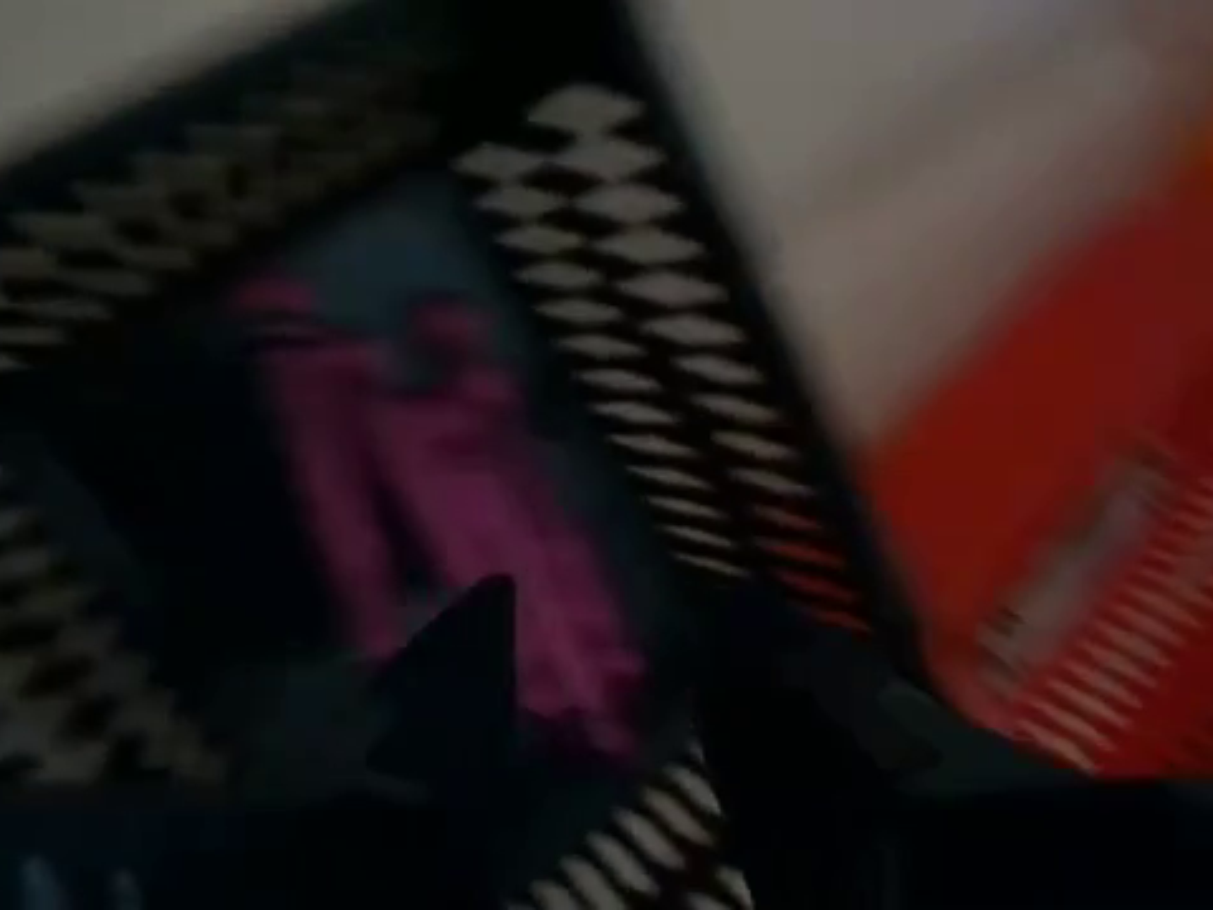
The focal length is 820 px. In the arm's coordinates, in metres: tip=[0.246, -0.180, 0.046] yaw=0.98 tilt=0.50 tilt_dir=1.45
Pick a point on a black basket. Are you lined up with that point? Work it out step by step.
Black basket: pixel (352, 481)
Where the gripper would land: (474, 533)
Error right in the picture: about -0.022 m
Error up in the picture: about 0.011 m
Picture right, in the arm's axes = (cos(yaw), sin(yaw)) = (cos(0.98), sin(0.98)) = (0.557, 0.830)
Picture up, in the arm's axes = (-sin(yaw), cos(yaw)) = (-0.830, 0.557)
Move = error right * picture right + error up * picture up = -0.022 * (0.557, 0.830) + 0.011 * (-0.830, 0.557) = (-0.021, -0.012) m
Goal = tip + move = (0.246, -0.180) + (-0.021, -0.012) = (0.225, -0.192) m
Distance to move = sqrt((-0.021)^2 + (-0.012)^2) = 0.024 m
Lined up (within 0.02 m)? 0.024 >= 0.02, so no
